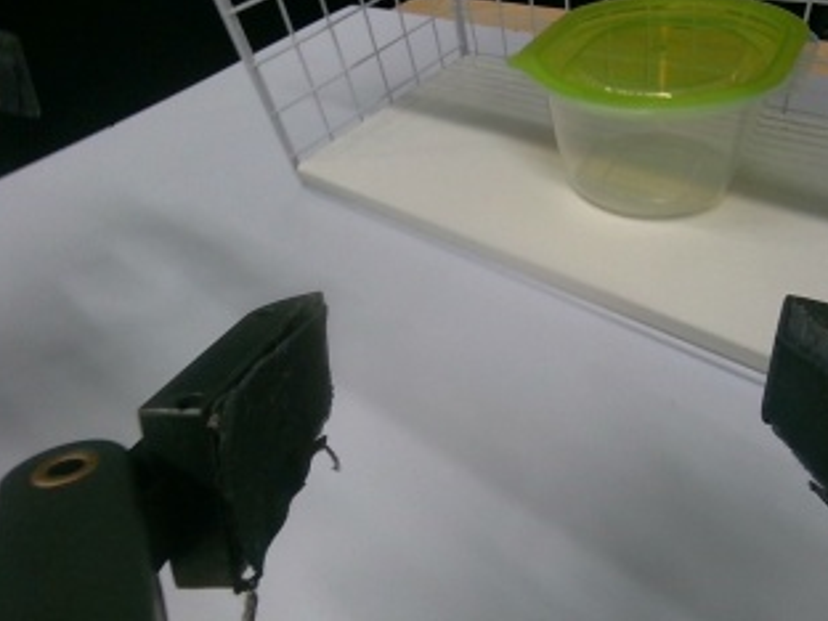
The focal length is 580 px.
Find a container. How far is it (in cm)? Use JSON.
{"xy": [662, 65], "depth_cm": 24.4}
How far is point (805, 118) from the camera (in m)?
0.283
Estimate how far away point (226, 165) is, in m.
0.365
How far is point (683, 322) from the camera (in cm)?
20.8
